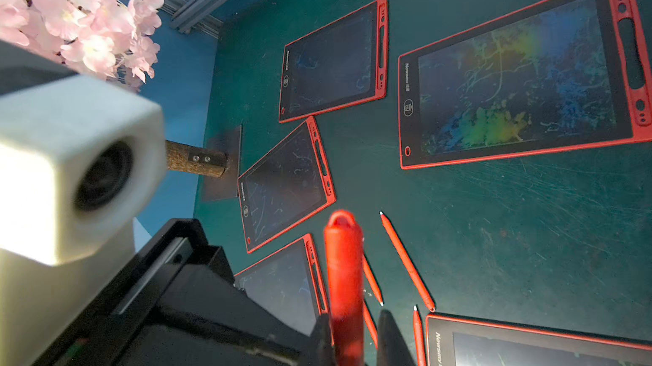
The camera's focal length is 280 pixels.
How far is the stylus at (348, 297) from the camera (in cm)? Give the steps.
Real span: about 1.0 cm
Edges: (328, 299), (363, 297)
Span in pixels = sqrt((363 - 328)^2 + (299 - 297)^2) = 35 px
Distance = focal length * real span / span in pixels = 280 * 1.0 / 35 = 8.0 cm
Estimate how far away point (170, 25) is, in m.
0.67
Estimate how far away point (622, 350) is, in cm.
21.6
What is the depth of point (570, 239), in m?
0.25
